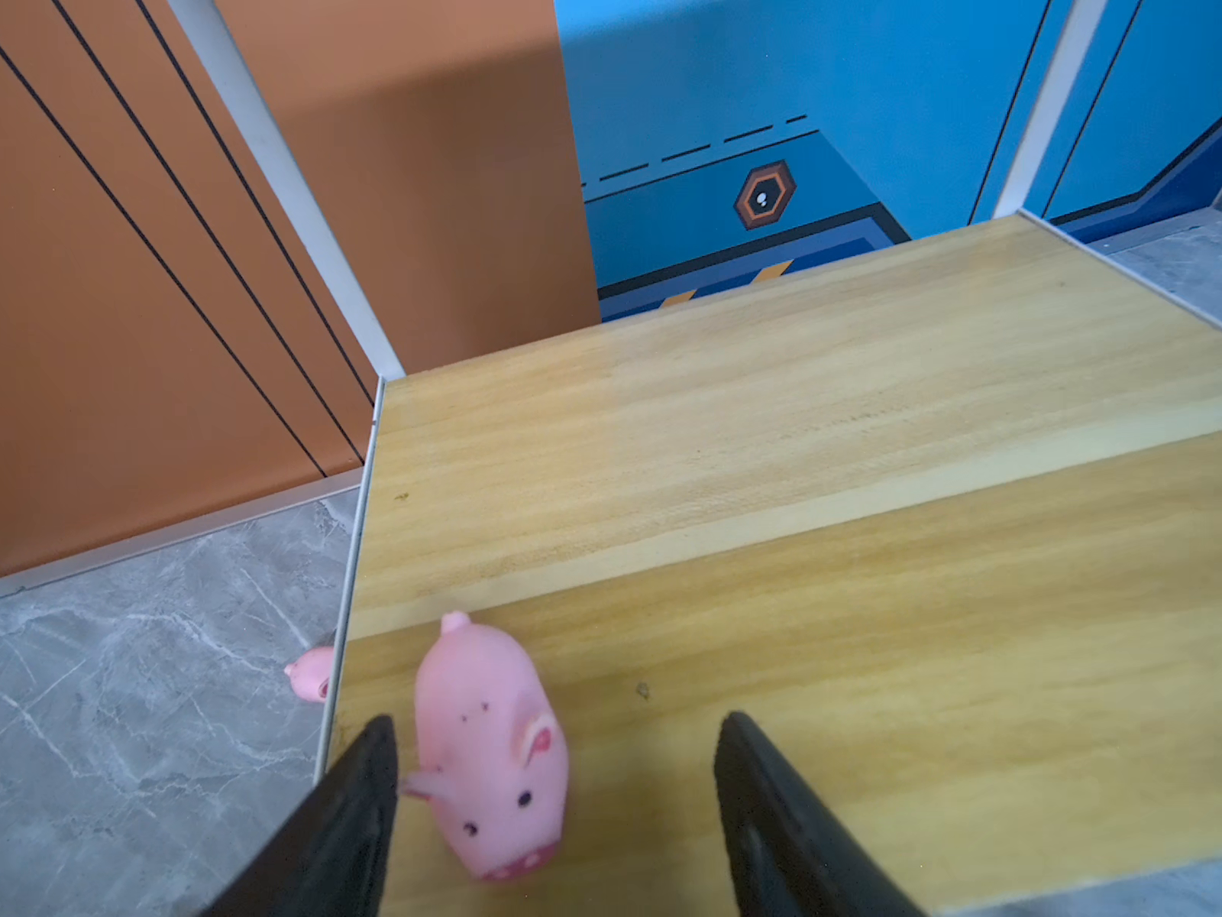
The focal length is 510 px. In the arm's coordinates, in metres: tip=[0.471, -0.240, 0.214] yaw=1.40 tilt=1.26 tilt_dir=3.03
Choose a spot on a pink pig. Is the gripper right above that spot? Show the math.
Pink pig: at (492, 754)
Going straight down, the gripper lands at: (567, 770)
Gap right in the picture ≈ -0.013 m
Gap up in the picture ≈ 0.001 m
Picture right, in the arm's axes = (cos(yaw), sin(yaw)) = (cos(1.40), sin(1.40)) = (0.170, 0.985)
Picture up, in the arm's axes = (-sin(yaw), cos(yaw)) = (-0.985, 0.170)
Move = gap right · picture right + gap up · picture up = -0.013 · (0.170, 0.985) + 0.001 · (-0.985, 0.170) = (-0.003, -0.013) m
Target = tip + move = (0.471, -0.240) + (-0.003, -0.013) = (0.468, -0.253) m
Length of the move = √((-0.003)² + (-0.013)²) = 0.013 m
Lined up (within 0.02 m)? 0.013 < 0.02, so yes
